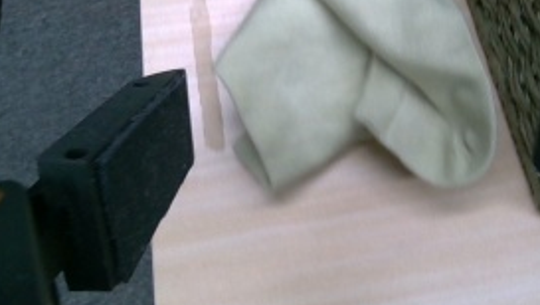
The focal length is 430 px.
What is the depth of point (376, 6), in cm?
20.7
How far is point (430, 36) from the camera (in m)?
0.207
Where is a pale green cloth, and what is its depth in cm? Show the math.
Position in the image: (351, 66)
Opposite edges: (222, 55), (475, 52)
Size in pixels = sqrt((475 - 222)^2 + (55 - 52)^2) = 253 px
True size: about 12.1 cm
Depth = focal length * true size / size in pixels = 430 * 12.1 / 253 = 20.6 cm
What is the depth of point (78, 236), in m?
0.067
